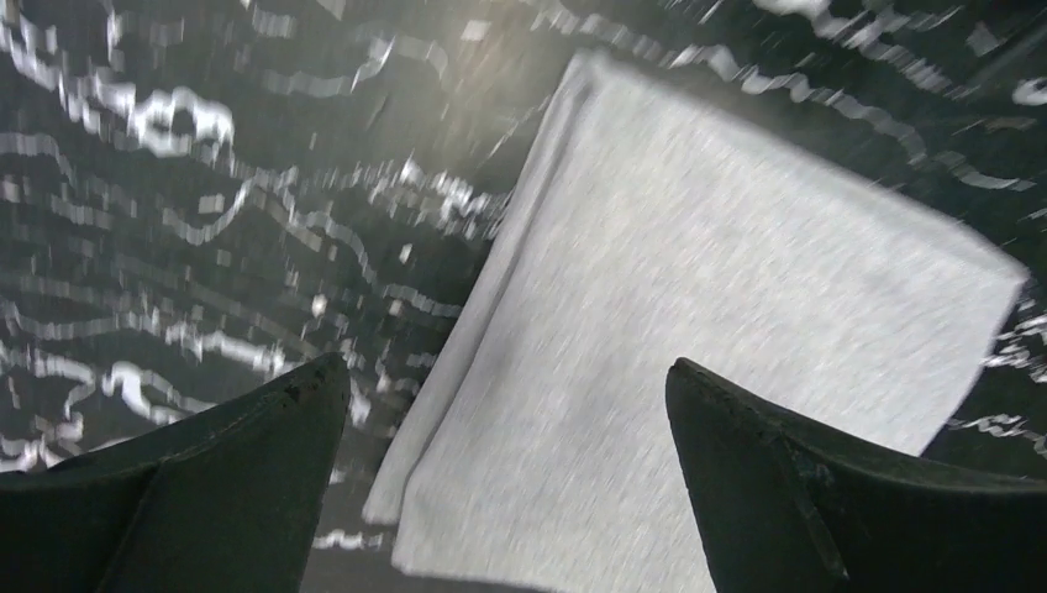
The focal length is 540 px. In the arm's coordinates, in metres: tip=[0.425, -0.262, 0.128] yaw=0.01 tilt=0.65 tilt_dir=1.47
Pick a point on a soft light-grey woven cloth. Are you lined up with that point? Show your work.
Soft light-grey woven cloth: pixel (717, 252)
Going straight down, the gripper lands at: (488, 286)
Gap right in the image: about 0.110 m
Gap up in the image: about 0.017 m
Image right, in the arm's axes = (cos(yaw), sin(yaw)) = (cos(0.01), sin(0.01)) = (1.000, 0.010)
Image up, in the arm's axes = (-sin(yaw), cos(yaw)) = (-0.010, 1.000)
Move = gap right * image right + gap up * image up = 0.110 * (1.000, 0.010) + 0.017 * (-0.010, 1.000) = (0.110, 0.018) m
Target = tip + move = (0.425, -0.262) + (0.110, 0.018) = (0.535, -0.244) m
Length of the move = sqrt(0.110^2 + 0.018^2) = 0.111 m
Lined up (within 0.02 m)? 0.111 >= 0.02, so no
